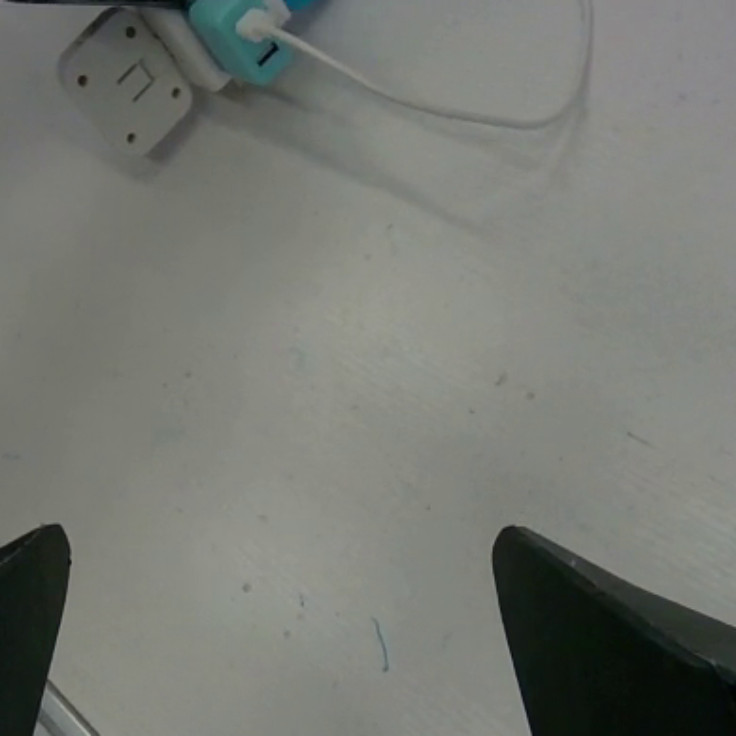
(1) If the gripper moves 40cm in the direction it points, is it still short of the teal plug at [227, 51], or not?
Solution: Nope
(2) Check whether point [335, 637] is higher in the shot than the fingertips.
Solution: Nope.
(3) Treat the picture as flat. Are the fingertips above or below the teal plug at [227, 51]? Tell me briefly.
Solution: In the picture, the fingertips are below the teal plug at [227, 51].
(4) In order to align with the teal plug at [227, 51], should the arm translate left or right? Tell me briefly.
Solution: Compared with the jaws, the teal plug at [227, 51] is off to the left.
